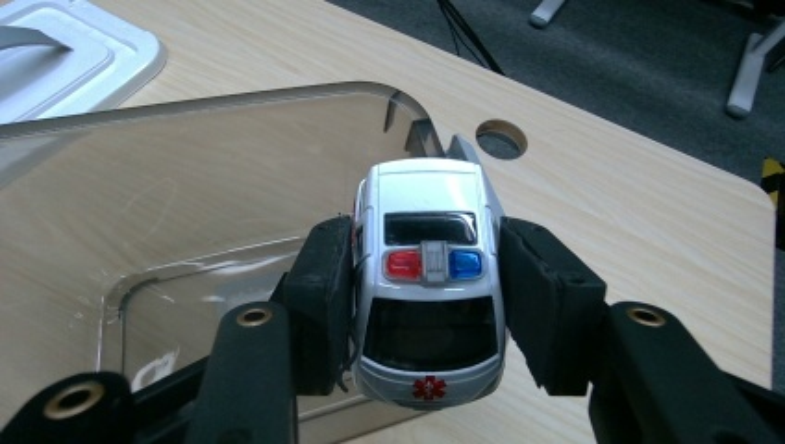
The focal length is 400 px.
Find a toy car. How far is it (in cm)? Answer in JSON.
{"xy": [428, 306], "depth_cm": 7.9}
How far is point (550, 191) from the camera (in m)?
0.35
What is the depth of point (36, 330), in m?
0.26
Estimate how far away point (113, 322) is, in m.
0.27
